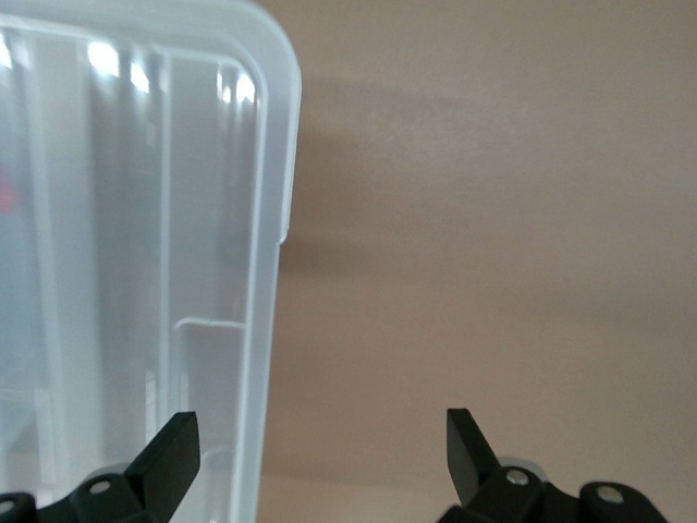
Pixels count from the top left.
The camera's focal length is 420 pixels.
Depth to point (93, 496), please.
0.099 metres or so.
Is point (482, 300) in excess of 1 metre from the lens? Return a boolean.
false
Quick one: point (637, 417) nearer the lens than point (386, 174)? Return a boolean.
false
Which is at a greater distance from the camera, point (417, 396) or point (505, 57)?
Point (417, 396), it's more distant.
What's the range from the camera to point (577, 453)?
It's about 0.475 metres away.
